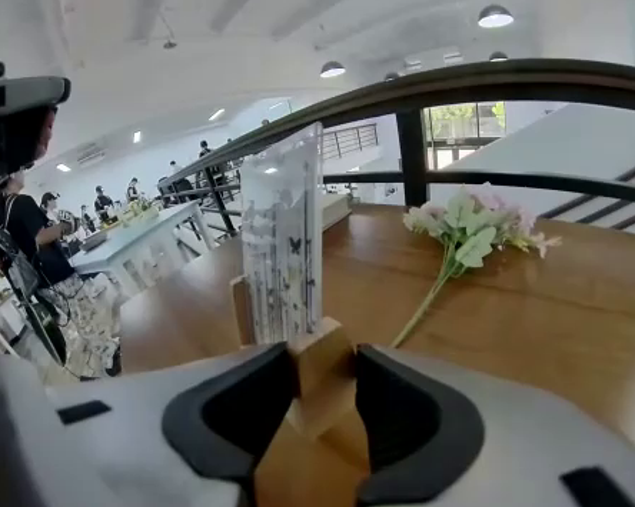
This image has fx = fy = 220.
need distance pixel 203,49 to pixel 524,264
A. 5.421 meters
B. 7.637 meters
A. 5.421 meters
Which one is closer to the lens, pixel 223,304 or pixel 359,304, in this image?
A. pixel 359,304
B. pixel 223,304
A. pixel 359,304
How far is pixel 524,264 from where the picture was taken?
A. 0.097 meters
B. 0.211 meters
B. 0.211 meters
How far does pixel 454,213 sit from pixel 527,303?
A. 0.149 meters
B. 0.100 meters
A. 0.149 meters
